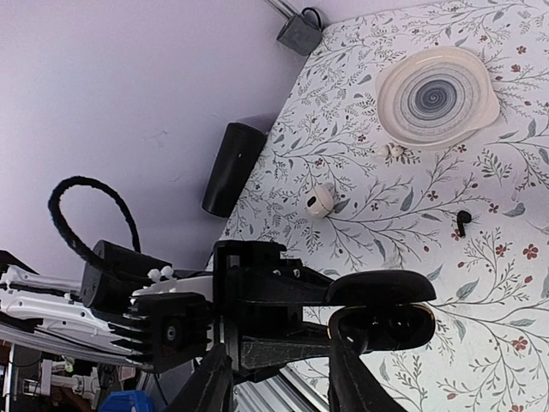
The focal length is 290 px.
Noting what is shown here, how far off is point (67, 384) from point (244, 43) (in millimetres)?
1458

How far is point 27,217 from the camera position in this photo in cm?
46.5

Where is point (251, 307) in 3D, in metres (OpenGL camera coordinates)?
(-0.015, -0.064, -0.174)

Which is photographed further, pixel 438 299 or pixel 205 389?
pixel 438 299

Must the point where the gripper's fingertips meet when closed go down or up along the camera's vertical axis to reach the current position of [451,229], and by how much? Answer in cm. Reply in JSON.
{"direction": "up", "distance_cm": 2.2}

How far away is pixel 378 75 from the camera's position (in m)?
0.440

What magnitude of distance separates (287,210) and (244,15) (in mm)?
502

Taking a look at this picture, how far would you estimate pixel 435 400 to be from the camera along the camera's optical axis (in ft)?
0.777

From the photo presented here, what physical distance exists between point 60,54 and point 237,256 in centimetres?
57.4

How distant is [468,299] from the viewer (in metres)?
0.259

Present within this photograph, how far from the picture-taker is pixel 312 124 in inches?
22.25

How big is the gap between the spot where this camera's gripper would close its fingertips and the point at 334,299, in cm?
4.4

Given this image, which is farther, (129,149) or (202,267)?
(202,267)

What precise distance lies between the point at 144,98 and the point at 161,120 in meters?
0.064

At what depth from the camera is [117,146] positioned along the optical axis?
55.1cm

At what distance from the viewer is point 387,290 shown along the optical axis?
0.118 meters

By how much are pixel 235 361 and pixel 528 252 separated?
0.990ft

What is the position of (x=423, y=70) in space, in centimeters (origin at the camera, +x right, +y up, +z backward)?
(23.5, 21.2, -39.2)

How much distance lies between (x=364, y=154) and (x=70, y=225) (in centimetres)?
60.5

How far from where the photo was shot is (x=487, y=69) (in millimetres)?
316

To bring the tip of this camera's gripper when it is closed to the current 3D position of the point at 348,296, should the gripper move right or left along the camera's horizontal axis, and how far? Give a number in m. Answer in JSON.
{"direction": "right", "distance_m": 0.032}

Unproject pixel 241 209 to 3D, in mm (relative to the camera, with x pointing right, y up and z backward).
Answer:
(-75, -10, -637)

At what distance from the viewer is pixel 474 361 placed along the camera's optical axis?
0.742 feet

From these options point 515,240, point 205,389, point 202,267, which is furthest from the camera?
point 202,267

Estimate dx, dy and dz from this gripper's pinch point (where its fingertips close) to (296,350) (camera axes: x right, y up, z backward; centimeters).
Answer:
(1.0, -2.9, -5.6)

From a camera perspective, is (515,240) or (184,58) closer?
(515,240)

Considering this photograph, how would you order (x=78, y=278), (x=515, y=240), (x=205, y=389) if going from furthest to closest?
(x=78, y=278) > (x=515, y=240) > (x=205, y=389)
